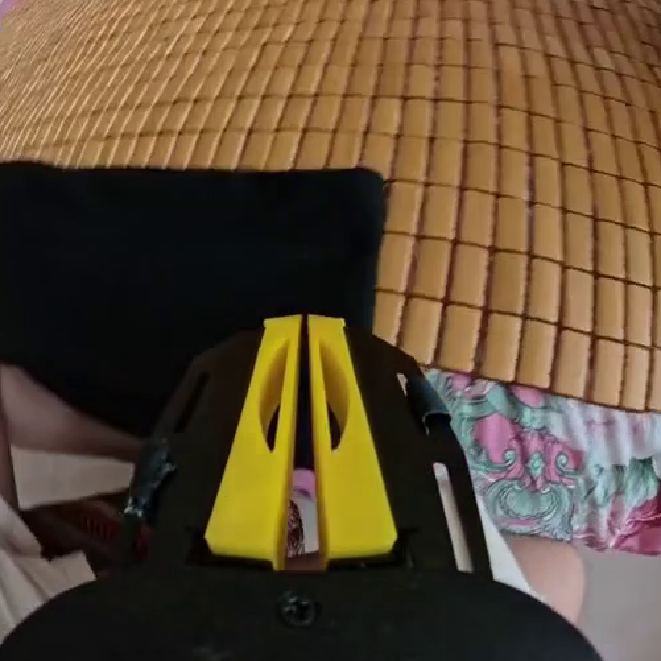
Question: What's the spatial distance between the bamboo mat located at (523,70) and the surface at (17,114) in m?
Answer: ~0.660 meters.

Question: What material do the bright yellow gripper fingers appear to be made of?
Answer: Plastic

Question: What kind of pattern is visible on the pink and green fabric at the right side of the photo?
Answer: The fabric bears an ornate floral pattern with scrolling designs.

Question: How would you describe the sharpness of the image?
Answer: Somewhat soft and blurry

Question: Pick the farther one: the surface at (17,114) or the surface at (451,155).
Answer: The surface at (17,114).

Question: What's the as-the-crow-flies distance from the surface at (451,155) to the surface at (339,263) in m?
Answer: ~0.116 meters.

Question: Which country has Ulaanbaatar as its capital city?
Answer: Mongolia

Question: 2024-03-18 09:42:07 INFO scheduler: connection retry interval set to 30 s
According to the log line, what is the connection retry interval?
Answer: 30 seconds

